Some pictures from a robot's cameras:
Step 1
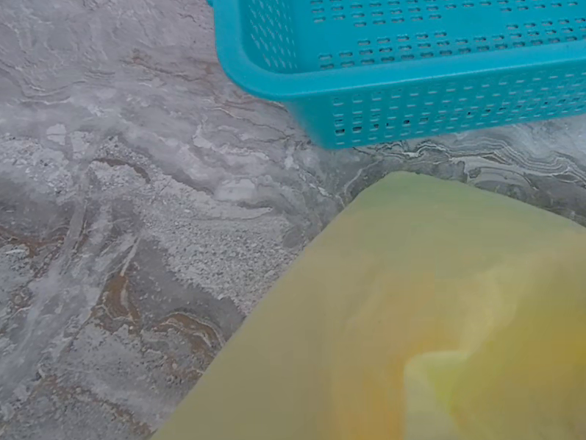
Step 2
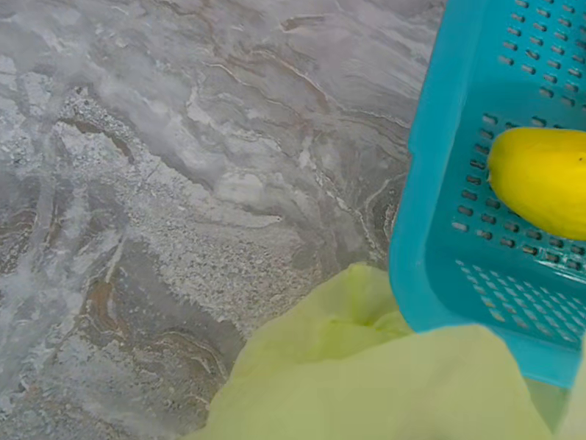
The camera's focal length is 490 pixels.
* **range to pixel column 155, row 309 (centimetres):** 29
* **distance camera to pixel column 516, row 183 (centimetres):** 24
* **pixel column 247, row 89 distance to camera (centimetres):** 28
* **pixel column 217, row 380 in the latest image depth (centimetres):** 29
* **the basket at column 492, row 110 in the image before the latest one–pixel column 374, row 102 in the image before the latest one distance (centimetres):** 9
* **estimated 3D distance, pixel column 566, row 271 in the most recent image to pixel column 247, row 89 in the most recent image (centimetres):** 21
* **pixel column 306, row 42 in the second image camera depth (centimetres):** 28
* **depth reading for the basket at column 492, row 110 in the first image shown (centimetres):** 30
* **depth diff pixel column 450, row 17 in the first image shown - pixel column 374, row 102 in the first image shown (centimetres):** 10
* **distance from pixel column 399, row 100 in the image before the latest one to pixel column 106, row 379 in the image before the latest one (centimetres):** 21
